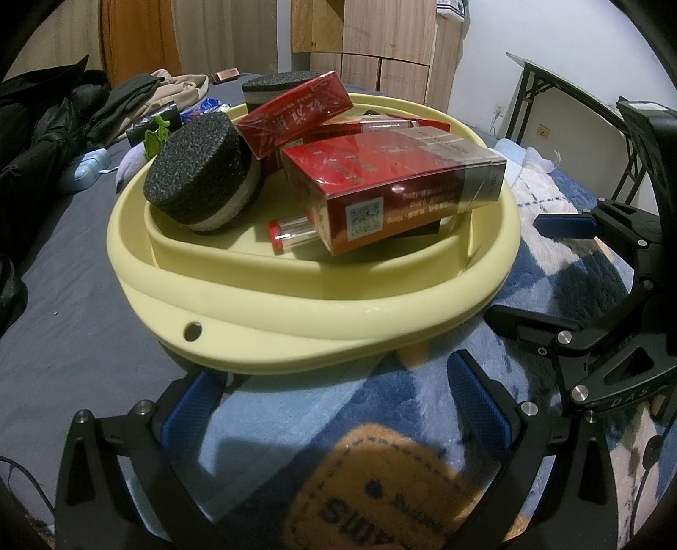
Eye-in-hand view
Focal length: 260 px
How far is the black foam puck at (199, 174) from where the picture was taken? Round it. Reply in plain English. I'd estimate 11 centimetres.
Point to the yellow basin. (271, 305)
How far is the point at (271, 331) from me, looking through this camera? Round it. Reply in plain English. It's about 8 centimetres away.
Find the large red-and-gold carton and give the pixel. (394, 186)
